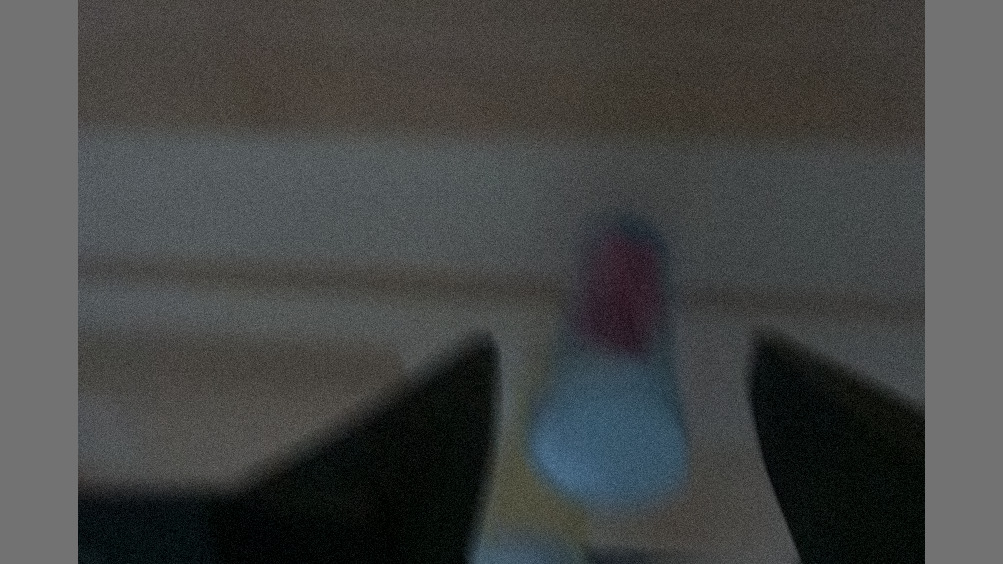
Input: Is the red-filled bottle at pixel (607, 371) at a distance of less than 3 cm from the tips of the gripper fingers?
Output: yes
